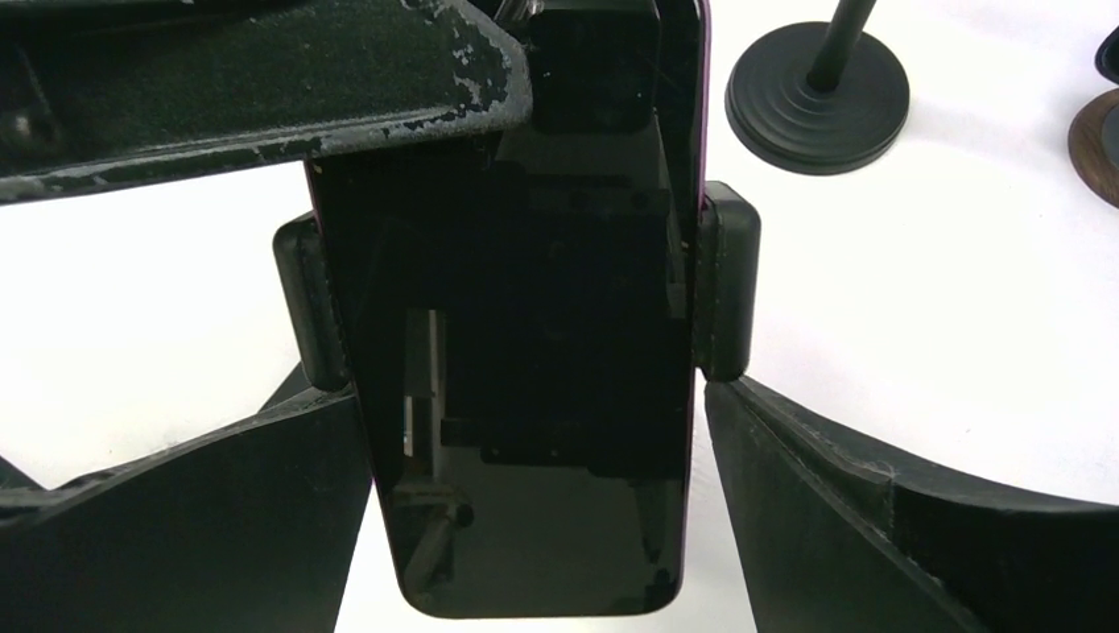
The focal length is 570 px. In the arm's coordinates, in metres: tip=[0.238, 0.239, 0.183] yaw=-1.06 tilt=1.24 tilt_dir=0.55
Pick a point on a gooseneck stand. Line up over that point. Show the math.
Gooseneck stand: pixel (817, 108)
Where the gripper would land: (545, 383)
Offset right in the picture ≈ 0.150 m
Offset up in the picture ≈ 0.213 m
Picture right, in the arm's axes = (cos(yaw), sin(yaw)) = (cos(-1.06), sin(-1.06)) = (0.489, -0.872)
Picture up, in the arm's axes = (-sin(yaw), cos(yaw)) = (0.872, 0.489)
Move = offset right × picture right + offset up × picture up = 0.150 × (0.489, -0.872) + 0.213 × (0.872, 0.489) = (0.259, -0.027) m
Goal = tip + move = (0.238, 0.239) + (0.259, -0.027) = (0.497, 0.212) m
Length of the move = √(0.259² + (-0.027)²) = 0.260 m
Already lined up (within 0.02 m)? 0.260 ≥ 0.02, so no
